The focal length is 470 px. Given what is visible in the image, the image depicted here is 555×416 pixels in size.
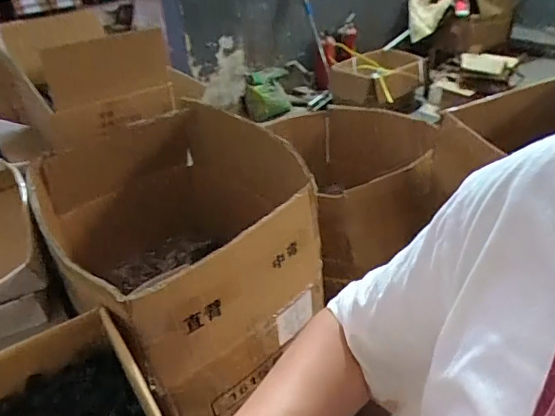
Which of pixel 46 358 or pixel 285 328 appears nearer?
pixel 46 358

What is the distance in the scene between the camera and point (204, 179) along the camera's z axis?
1150 mm

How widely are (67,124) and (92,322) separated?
53.6cm

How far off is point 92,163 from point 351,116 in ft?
2.352

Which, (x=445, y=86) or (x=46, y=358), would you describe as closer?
(x=46, y=358)

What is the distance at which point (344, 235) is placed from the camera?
0.952 m

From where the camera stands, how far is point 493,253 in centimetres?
22.6

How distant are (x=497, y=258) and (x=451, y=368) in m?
0.057

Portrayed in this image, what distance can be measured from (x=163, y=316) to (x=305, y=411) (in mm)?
275

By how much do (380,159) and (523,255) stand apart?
53.70 inches

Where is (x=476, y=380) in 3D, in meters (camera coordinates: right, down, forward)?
(0.085, 0.074, 0.206)

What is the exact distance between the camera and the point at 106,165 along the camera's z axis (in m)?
1.048

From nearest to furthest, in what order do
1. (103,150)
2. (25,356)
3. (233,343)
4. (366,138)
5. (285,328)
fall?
1. (25,356)
2. (233,343)
3. (285,328)
4. (103,150)
5. (366,138)

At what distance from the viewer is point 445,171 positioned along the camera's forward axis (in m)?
0.987

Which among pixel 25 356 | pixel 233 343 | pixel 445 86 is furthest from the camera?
pixel 445 86

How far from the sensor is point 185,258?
107.0cm

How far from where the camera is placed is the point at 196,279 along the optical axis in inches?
21.56

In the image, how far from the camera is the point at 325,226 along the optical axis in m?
0.918

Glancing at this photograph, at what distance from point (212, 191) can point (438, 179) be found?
0.540 meters

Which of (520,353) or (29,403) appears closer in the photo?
(520,353)

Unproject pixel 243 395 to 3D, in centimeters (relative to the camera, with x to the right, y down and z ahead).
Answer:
(-5.1, 27.5, 69.1)

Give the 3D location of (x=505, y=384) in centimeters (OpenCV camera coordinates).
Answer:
(9.0, 7.0, 19.2)

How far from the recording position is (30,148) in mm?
1005
